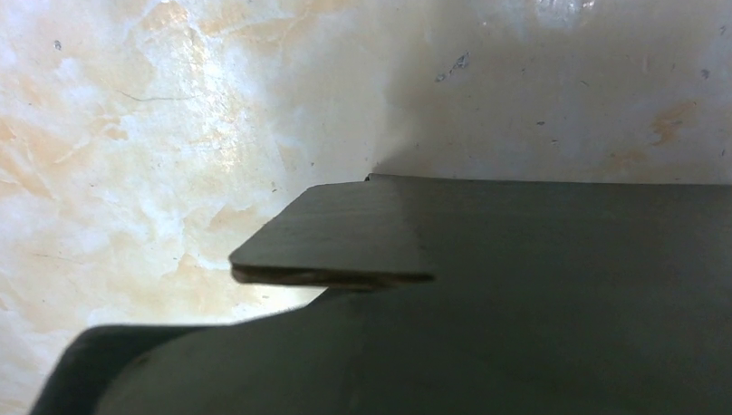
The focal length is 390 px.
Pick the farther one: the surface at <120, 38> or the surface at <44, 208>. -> surface at <44, 208>
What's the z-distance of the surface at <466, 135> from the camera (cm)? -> 12.9
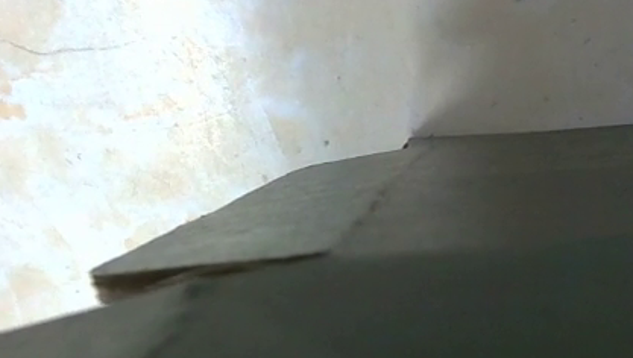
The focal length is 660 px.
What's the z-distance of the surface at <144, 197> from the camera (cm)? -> 16.1
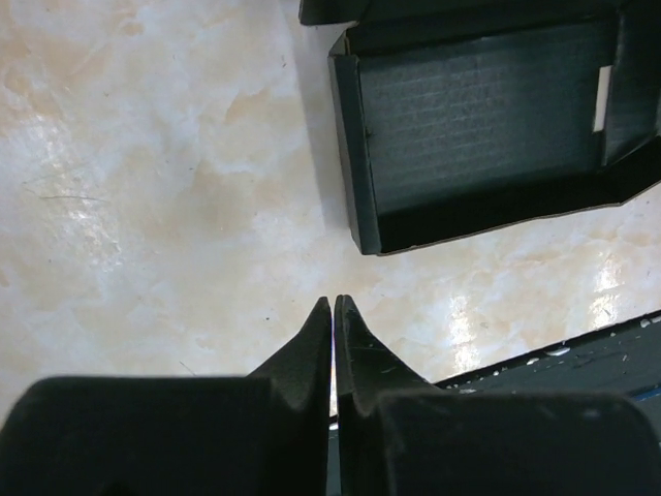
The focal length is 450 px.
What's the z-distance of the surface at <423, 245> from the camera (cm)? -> 19.8
